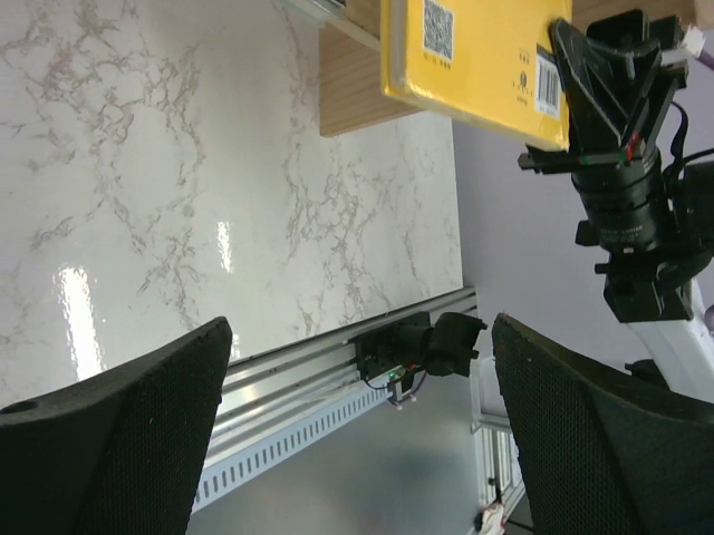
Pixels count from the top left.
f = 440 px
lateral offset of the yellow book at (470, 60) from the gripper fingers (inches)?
Right 1.8 inches.
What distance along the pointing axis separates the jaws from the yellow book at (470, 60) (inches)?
4.0 inches.
